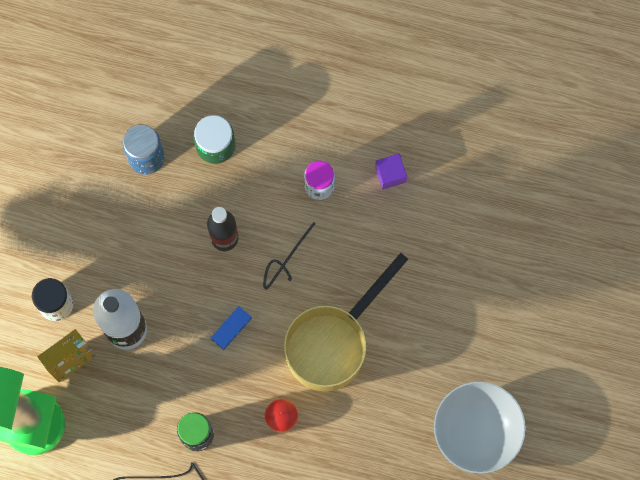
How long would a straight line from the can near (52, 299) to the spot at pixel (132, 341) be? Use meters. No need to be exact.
Somewhere around 0.2 metres.
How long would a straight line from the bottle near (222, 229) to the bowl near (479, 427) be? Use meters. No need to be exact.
Somewhere around 0.7 metres.
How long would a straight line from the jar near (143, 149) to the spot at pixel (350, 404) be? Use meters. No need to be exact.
Somewhere around 0.7 metres.
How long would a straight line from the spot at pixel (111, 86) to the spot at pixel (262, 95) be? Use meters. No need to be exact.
Somewhere around 0.3 metres.
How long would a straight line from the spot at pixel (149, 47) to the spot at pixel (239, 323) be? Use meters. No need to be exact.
Somewhere around 0.7 metres.
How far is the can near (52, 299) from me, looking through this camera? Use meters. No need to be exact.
That's 3.9 metres.
